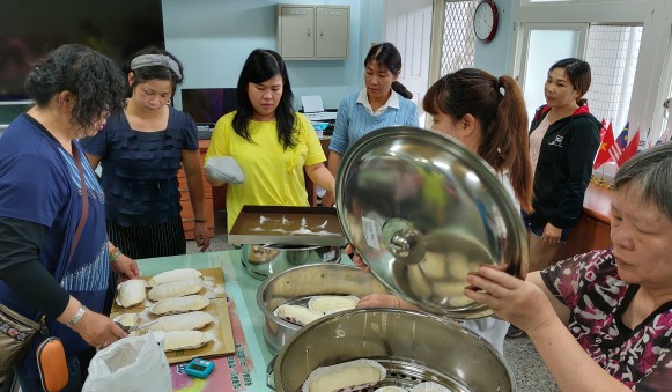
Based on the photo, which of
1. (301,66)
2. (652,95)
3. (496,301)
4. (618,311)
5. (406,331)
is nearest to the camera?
(496,301)

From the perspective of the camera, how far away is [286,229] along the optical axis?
1.52 m

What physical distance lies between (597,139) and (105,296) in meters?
2.18

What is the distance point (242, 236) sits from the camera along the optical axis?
4.63 ft

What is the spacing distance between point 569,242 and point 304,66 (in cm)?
281

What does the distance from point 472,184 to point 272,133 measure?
4.23ft

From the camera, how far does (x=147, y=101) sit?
168cm

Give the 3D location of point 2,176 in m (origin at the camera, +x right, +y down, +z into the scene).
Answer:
(-0.72, -0.04, 1.03)

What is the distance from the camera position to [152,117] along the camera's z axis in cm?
177

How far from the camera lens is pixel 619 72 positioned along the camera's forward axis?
2800mm

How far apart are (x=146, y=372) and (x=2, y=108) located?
140 inches

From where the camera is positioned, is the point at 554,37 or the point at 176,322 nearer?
the point at 176,322

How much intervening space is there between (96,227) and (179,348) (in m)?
0.39

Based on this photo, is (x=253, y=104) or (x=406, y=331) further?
(x=253, y=104)

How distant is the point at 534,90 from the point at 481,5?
74 cm

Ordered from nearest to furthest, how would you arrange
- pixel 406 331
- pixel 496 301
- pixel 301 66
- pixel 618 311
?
pixel 496 301 < pixel 618 311 < pixel 406 331 < pixel 301 66

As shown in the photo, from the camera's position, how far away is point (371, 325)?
111 cm

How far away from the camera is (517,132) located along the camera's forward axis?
1.14 metres

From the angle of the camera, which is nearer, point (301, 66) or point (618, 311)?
point (618, 311)

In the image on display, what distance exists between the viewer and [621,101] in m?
2.83

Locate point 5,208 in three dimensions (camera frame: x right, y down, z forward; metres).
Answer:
(-0.70, 0.03, 1.01)

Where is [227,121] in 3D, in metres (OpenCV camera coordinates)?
(-0.43, -0.29, 1.89)

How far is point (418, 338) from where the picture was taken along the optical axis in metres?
1.09
